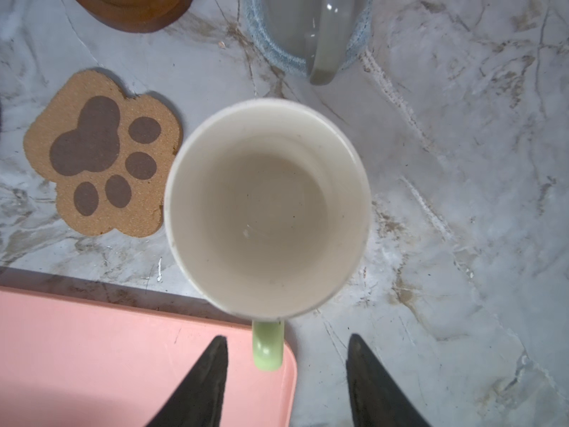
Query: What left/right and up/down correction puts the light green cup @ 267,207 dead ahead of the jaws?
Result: 0.7 inches to the left, 0.2 inches up
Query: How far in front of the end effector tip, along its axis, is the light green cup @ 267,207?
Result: 4.4 inches
